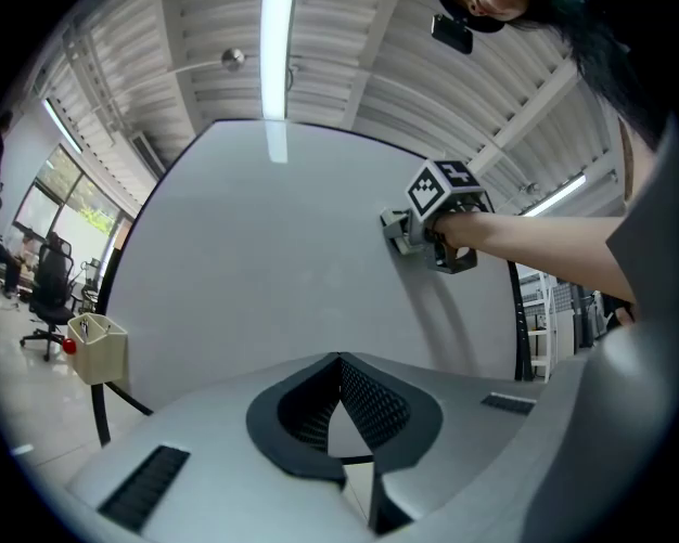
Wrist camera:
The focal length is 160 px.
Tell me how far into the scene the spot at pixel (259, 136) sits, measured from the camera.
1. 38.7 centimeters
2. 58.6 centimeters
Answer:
1
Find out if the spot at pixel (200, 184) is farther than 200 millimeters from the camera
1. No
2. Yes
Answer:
2
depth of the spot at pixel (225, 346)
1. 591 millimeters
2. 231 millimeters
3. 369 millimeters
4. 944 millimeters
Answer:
2
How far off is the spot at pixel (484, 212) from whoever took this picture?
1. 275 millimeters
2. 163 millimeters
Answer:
2
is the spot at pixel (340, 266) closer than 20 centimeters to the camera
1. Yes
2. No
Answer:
2
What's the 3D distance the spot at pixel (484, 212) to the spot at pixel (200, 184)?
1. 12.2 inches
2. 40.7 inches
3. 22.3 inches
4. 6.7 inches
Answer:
3
